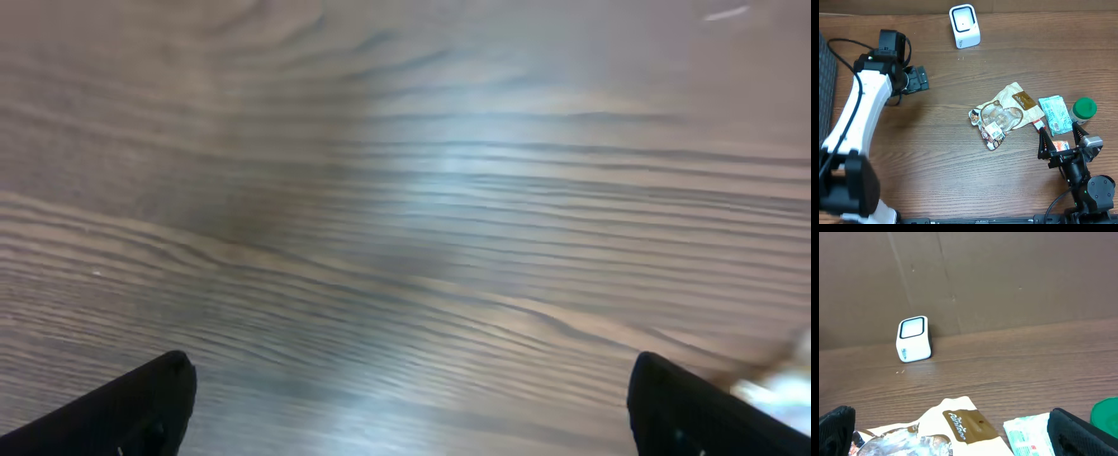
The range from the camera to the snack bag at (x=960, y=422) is 0.298 m.
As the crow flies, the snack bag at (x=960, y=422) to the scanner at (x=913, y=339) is 0.295 m.
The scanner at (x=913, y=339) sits 0.527 m from the camera.
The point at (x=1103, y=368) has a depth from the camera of 0.379 m.
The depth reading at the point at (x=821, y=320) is 0.734 m.
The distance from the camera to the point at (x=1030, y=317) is 0.594 m.
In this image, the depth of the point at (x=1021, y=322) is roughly 0.604 m.
